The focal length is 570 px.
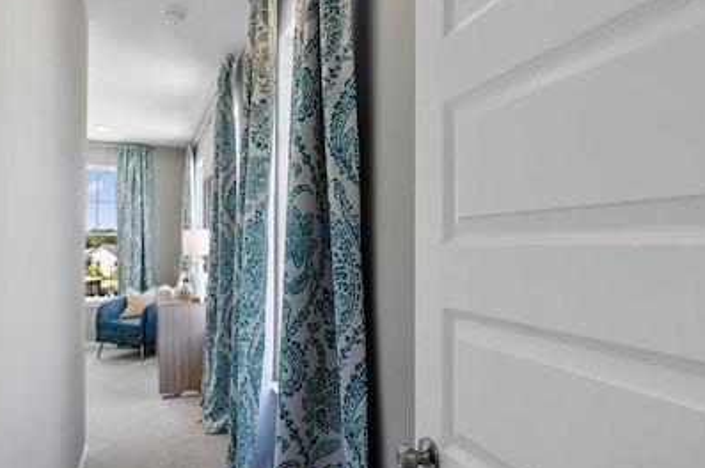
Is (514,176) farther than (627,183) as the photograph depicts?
Yes

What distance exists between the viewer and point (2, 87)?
1.49 meters

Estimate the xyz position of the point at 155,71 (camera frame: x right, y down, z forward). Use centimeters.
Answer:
(-154, -126, 455)

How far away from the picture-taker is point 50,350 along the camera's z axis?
2.20m

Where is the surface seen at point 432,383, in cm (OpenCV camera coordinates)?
(14, 27, 99)

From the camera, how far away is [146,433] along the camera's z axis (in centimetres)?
379

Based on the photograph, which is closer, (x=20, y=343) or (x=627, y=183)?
(x=627, y=183)

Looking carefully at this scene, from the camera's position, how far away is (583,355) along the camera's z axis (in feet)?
2.21

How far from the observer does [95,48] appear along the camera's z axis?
13.3 ft

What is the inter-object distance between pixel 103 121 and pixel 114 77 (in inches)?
68.5

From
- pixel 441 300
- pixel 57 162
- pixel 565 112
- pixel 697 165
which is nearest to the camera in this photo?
pixel 697 165

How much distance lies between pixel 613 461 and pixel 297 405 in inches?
49.6

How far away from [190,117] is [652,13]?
590cm

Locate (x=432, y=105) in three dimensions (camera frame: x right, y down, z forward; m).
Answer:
(0.14, -0.23, 1.04)

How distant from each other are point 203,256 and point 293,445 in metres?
3.80

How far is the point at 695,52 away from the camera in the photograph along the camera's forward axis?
56cm

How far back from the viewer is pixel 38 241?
6.43 ft

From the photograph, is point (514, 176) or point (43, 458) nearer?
point (514, 176)

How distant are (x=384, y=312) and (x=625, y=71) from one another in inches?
38.7

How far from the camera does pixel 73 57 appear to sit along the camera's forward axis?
2854mm

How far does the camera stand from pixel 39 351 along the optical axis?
1.98 metres

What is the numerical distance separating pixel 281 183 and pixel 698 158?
8.68 ft

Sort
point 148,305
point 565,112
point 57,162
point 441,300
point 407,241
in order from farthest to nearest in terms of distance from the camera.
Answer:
point 148,305, point 57,162, point 407,241, point 441,300, point 565,112
